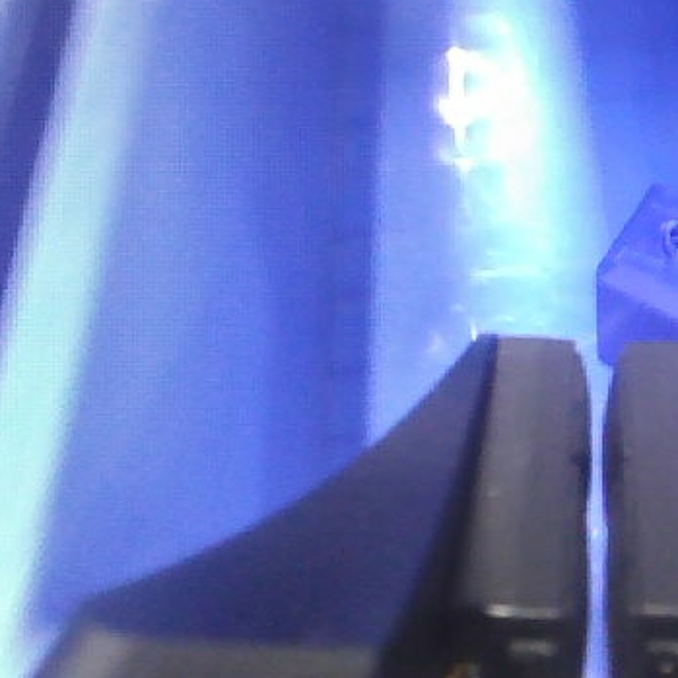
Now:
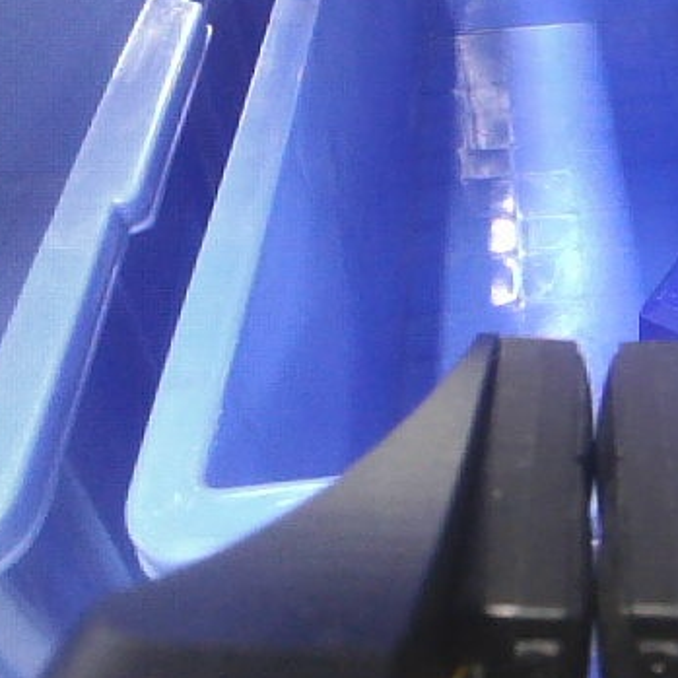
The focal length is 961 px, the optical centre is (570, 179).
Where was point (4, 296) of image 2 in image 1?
out of view
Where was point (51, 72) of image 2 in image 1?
out of view
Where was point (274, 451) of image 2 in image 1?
[146, 543]
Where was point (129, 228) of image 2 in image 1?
out of view
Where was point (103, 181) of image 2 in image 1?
out of view
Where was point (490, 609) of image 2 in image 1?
moved
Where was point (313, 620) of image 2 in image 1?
on the gripper
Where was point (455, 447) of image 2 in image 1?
on the gripper
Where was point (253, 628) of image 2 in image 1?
on the gripper
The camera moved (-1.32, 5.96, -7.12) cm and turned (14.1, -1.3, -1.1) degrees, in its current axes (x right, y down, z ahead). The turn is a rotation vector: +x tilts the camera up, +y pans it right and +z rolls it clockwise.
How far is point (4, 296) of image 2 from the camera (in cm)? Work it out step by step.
In image 1: out of view, so can't triangulate
Depth ≈ 49.8 cm
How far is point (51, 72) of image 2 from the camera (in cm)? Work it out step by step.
In image 1: out of view, so can't triangulate
Depth ≈ 50.6 cm
